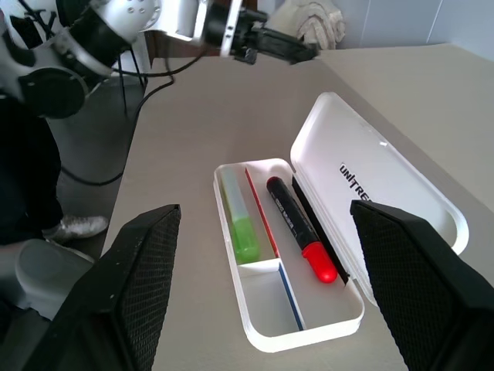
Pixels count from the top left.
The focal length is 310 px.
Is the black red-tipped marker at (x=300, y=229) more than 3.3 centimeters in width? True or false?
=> False
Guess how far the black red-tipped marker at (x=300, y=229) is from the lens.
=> Relative to the camera, the black red-tipped marker at (x=300, y=229) sits at a depth of 0.28 meters.
